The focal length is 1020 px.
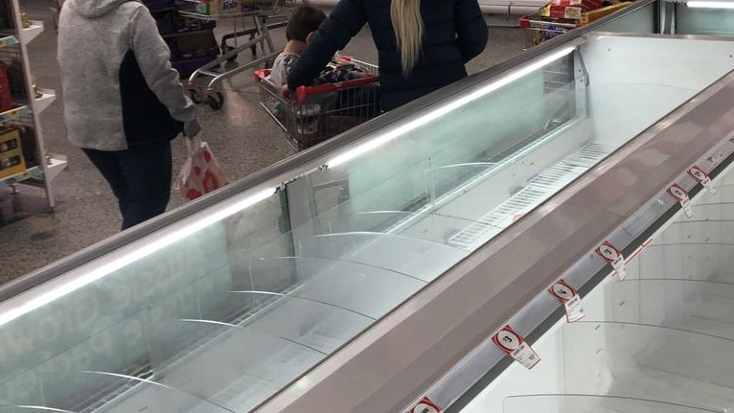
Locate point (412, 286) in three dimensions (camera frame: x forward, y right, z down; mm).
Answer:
(1872, 84, 146)

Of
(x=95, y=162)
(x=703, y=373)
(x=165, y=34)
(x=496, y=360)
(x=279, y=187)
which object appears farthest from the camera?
(x=165, y=34)

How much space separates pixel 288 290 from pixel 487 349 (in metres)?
0.63

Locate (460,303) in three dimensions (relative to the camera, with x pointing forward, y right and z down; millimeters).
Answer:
(1447, 133, 138)

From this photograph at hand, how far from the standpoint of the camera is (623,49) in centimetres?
311

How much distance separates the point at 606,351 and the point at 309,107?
225 centimetres

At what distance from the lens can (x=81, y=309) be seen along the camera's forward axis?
5.55 ft

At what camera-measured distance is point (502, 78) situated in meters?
2.83

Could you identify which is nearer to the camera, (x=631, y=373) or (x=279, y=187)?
(x=631, y=373)

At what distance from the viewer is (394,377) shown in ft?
4.16

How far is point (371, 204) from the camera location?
2.22 m

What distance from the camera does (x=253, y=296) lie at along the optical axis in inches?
74.3

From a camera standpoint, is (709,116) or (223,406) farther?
(709,116)

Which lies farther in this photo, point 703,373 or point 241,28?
point 241,28

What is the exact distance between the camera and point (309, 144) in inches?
152

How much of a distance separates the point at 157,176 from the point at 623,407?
2.60m

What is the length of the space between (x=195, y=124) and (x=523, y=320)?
246cm

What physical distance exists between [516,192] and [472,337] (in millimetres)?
1182

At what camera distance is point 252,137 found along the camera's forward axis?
6.26 metres

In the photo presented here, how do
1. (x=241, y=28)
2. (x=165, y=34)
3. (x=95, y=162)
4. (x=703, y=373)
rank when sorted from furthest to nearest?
1. (x=241, y=28)
2. (x=165, y=34)
3. (x=95, y=162)
4. (x=703, y=373)

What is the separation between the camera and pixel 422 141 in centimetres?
243

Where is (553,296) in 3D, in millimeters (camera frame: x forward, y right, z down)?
(1498, 278, 134)

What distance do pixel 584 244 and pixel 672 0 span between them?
2.48 m
